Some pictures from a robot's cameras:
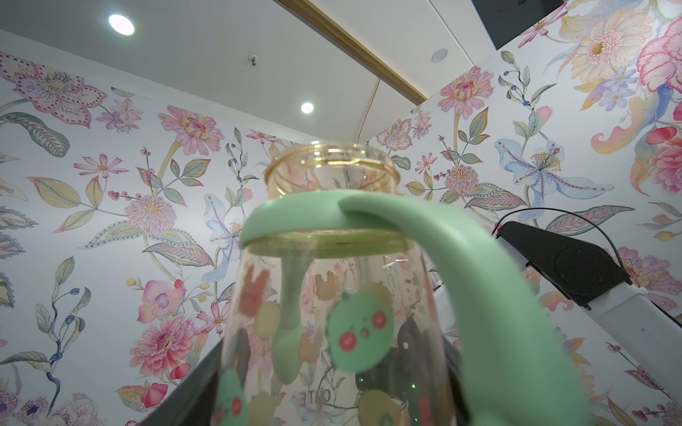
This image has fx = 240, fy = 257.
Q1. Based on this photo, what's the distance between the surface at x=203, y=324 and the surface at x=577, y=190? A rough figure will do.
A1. roughly 973 mm

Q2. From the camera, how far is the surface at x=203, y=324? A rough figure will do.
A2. roughly 595 mm

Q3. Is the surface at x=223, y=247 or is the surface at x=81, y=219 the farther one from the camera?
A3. the surface at x=223, y=247

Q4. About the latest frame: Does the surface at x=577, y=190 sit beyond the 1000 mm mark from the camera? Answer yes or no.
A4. no

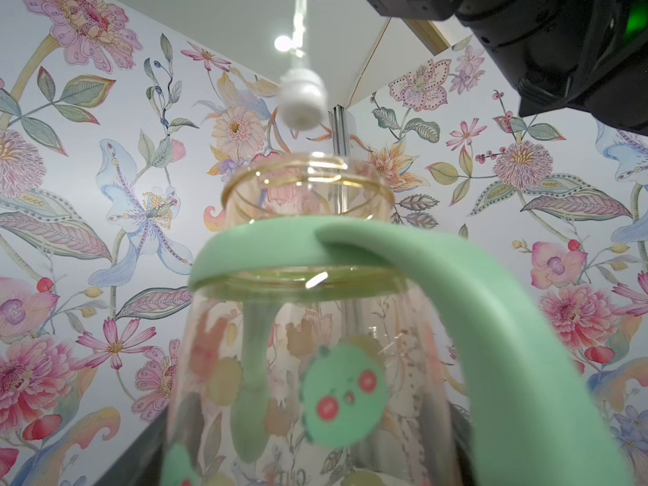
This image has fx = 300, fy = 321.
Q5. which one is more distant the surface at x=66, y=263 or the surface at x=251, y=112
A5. the surface at x=251, y=112

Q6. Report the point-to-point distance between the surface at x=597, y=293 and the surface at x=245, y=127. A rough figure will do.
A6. roughly 774 mm

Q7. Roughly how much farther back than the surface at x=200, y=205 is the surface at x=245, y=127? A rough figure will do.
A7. roughly 109 mm

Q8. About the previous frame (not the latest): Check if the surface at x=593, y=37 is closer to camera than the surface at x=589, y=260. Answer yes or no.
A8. no

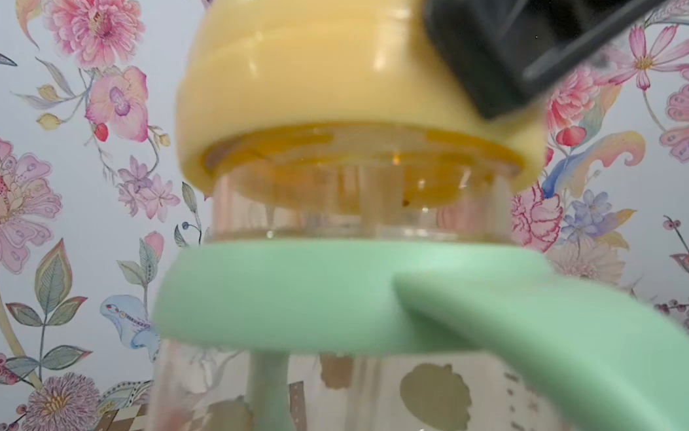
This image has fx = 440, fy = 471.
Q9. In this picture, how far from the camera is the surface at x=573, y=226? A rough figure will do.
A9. roughly 646 mm

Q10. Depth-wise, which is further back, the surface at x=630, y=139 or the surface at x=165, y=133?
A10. the surface at x=165, y=133

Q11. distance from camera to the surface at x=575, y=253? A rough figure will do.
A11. roughly 652 mm

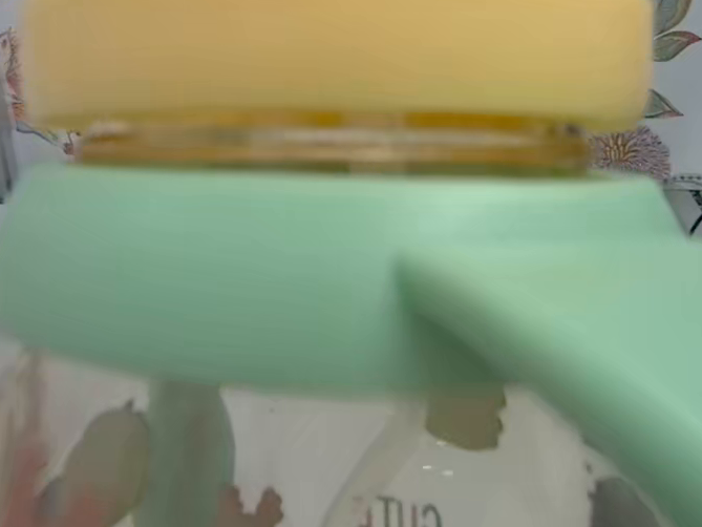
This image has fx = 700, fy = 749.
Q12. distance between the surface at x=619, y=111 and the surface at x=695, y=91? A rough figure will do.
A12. roughly 670 mm

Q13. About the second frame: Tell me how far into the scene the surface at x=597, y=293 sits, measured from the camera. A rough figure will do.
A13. roughly 551 mm

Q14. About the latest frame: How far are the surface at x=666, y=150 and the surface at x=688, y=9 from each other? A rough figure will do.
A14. roughly 127 mm

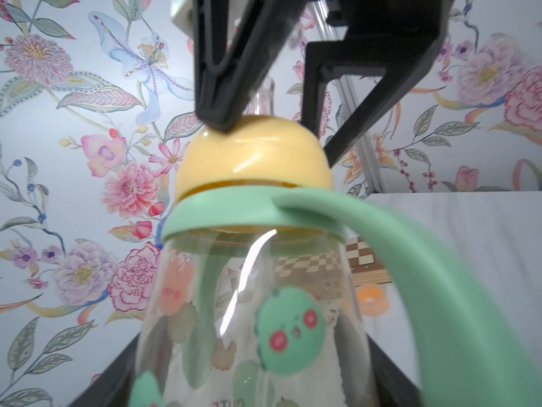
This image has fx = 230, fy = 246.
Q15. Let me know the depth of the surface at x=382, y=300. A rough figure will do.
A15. roughly 379 mm

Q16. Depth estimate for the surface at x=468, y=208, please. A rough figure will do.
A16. roughly 506 mm

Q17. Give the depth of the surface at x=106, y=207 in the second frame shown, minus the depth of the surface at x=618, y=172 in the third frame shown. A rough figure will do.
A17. -107 mm

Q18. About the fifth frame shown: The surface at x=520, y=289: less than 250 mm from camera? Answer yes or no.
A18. no

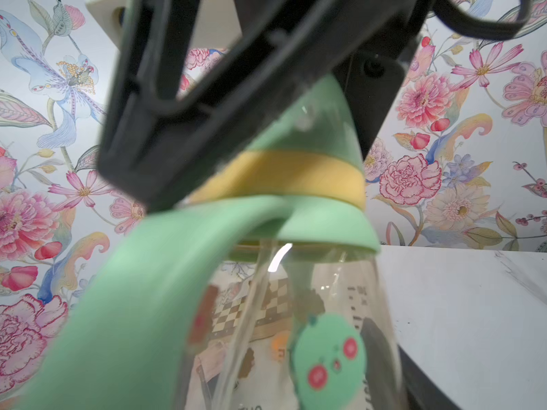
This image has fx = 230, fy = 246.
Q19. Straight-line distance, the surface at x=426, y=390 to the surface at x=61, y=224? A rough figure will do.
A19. roughly 612 mm

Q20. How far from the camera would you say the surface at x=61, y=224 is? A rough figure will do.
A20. roughly 465 mm

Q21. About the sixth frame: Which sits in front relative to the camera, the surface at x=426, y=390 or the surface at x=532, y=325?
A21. the surface at x=426, y=390

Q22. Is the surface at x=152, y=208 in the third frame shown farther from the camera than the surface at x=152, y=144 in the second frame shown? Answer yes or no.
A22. yes

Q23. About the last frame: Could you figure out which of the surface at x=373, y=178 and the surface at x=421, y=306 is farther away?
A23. the surface at x=373, y=178

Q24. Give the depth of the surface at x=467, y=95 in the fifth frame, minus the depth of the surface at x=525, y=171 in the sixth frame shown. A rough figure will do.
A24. 78 mm

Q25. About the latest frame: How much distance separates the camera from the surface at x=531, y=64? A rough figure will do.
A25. roughly 419 mm

